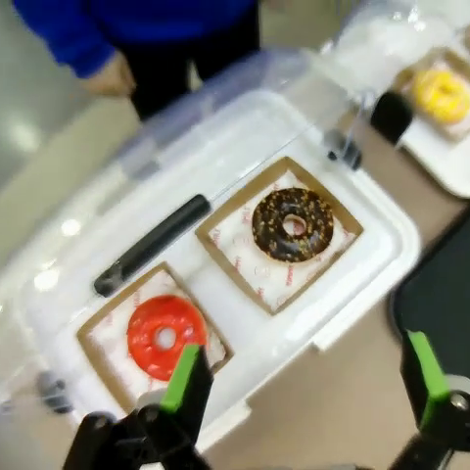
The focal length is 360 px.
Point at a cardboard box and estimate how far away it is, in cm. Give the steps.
Position in the image: (284, 165)
Edges: (231, 278), (325, 188)
Apparent span = √((325 − 231)² + (278 − 188)²) = 130 px
Real span ≈ 14.9 cm
Depth = focal length × real span ÷ apparent span = 360 × 14.9 ÷ 130 = 41.3 cm
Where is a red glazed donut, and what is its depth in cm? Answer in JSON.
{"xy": [164, 313], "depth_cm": 35.7}
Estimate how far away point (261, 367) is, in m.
0.38
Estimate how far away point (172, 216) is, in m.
0.21
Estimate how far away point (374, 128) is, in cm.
45.9
